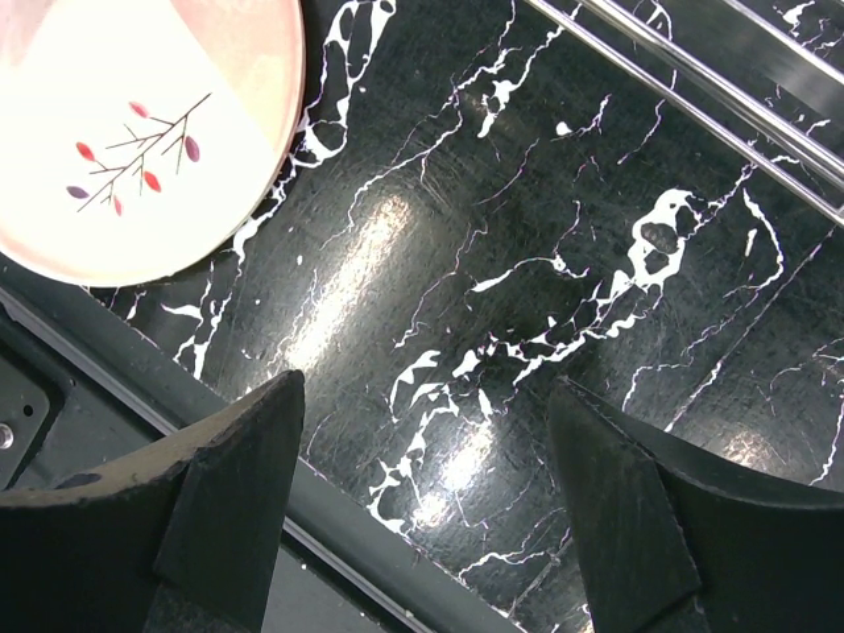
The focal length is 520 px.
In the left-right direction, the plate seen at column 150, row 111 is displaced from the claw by 13 centimeters left.
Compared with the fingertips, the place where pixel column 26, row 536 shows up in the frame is lower.
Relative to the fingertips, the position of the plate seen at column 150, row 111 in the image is higher.
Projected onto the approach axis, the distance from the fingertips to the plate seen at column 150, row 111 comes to 16 centimeters.
